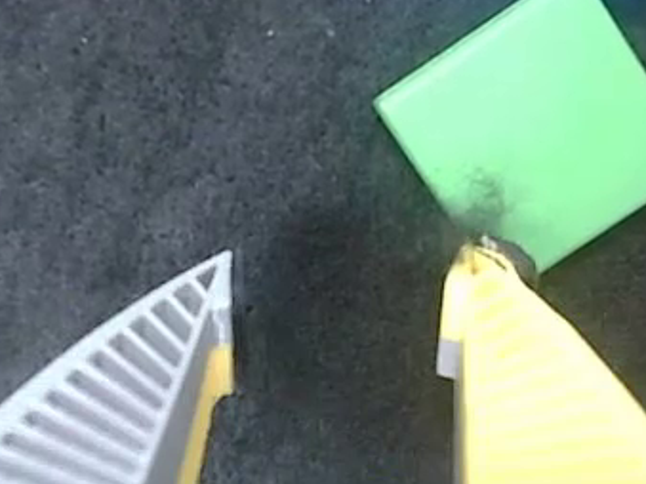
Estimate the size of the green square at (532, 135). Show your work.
Actual span ≈ 3.5 cm
Endpoints: (436, 199), (639, 64)
Span in the image = √((639 − 436)² + (199 − 64)²) = 244 px
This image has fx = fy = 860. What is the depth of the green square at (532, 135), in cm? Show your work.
Depth = focal length × actual span ÷ span in the image = 860 × 3.5 ÷ 244 = 12.3 cm
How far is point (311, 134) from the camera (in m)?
0.133
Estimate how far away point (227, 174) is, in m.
0.133
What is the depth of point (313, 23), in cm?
13.2
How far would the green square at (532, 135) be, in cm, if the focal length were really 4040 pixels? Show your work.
Depth = focal length × actual span ÷ span in the image = 4040 × 3.5 ÷ 244 = 58.0 cm
